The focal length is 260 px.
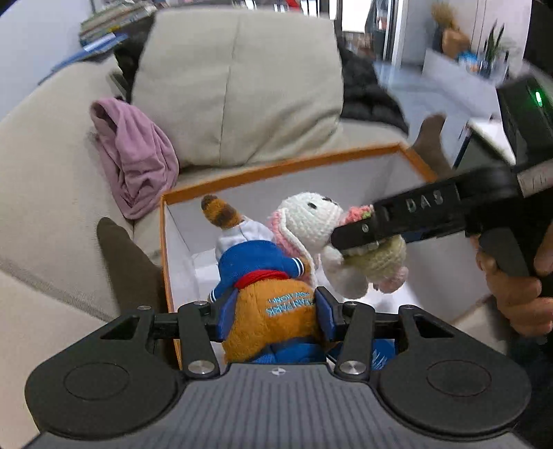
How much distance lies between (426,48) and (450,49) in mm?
320

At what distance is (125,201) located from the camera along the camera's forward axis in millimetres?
355

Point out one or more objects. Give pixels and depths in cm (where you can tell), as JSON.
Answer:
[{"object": "blue jacket", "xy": [253, 257]}, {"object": "bunny", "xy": [311, 221], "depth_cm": 18.9}, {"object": "orange box", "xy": [276, 171], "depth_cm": 26.7}, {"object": "beige sofa", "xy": [52, 173]}]

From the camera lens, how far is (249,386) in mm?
53

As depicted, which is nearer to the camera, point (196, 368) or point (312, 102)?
point (196, 368)

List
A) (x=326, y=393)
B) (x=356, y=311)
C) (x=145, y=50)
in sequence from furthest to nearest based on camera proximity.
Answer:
(x=145, y=50) → (x=356, y=311) → (x=326, y=393)

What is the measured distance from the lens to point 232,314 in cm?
11.5

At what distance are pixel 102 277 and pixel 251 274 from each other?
282mm

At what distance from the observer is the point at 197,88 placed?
0.372 meters

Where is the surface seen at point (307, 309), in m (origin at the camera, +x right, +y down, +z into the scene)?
(0.015, 0.038, 0.120)

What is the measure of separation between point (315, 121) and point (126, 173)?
319 mm

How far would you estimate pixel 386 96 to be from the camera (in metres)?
0.550

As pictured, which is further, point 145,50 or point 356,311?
point 145,50

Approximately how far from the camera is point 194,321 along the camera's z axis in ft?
0.274

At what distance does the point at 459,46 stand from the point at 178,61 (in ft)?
8.326

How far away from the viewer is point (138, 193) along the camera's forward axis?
0.354 m

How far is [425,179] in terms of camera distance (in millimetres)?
262

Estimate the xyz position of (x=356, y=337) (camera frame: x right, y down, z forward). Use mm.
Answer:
(25, 33, 73)
